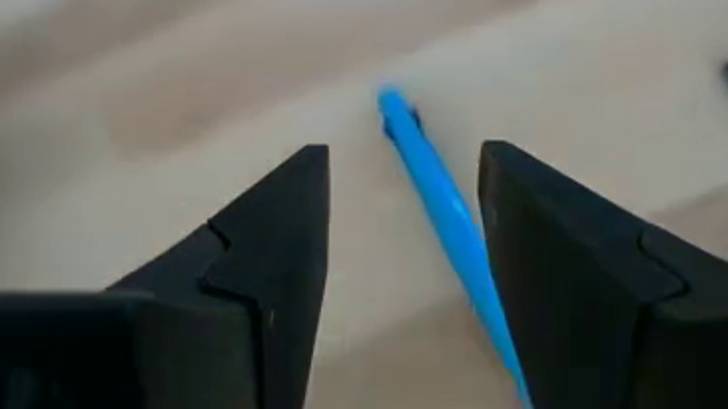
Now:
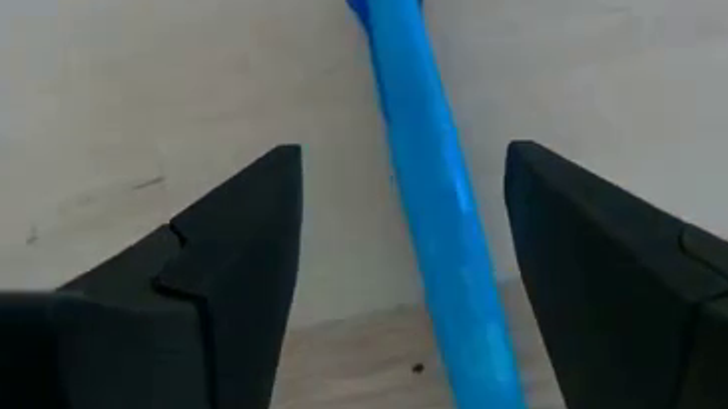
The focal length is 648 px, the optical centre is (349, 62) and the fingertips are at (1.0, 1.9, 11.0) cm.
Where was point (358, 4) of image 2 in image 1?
[388, 131]
